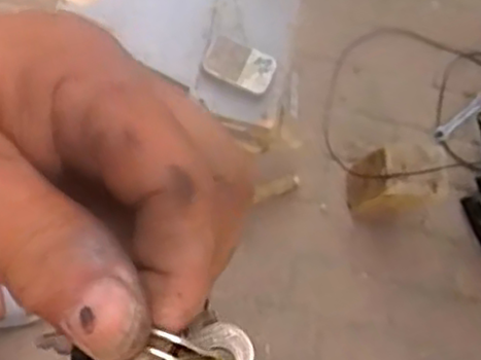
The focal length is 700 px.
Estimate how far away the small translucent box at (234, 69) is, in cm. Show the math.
Edge pixels: (205, 51), (272, 80)
Real size ~ 9.6 cm
Apparent size = sqrt((272 - 205)**2 + (80 - 51)**2) = 73 px
Distance = focal length * real size / apparent size = 700 * 9.6 / 73 = 92.1 cm
